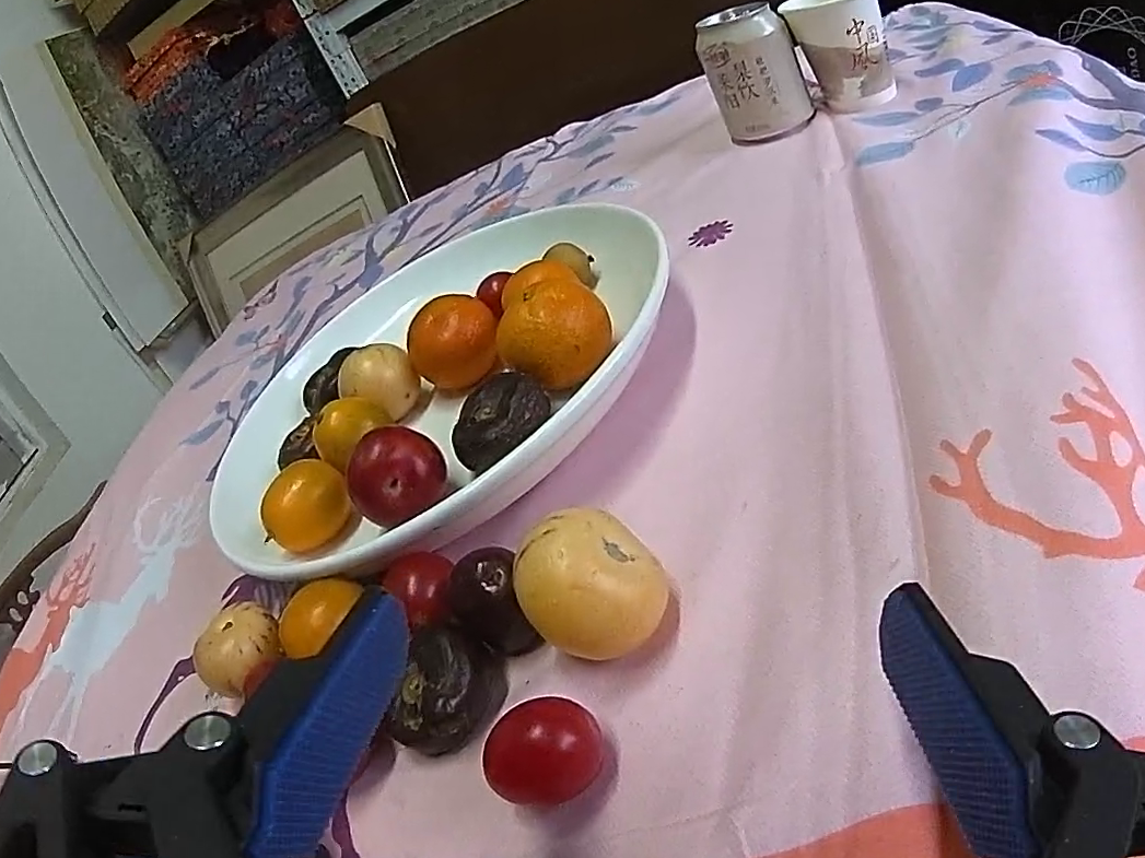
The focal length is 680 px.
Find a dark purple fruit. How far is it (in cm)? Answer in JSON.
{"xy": [485, 597], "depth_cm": 18.8}
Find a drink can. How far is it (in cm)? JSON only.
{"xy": [748, 73], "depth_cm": 40.1}
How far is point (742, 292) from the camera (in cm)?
29.8
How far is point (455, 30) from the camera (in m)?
1.111
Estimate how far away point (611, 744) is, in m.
0.162
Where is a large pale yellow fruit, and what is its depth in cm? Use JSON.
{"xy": [594, 583], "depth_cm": 16.5}
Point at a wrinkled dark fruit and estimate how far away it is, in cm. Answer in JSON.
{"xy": [440, 689], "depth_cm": 17.1}
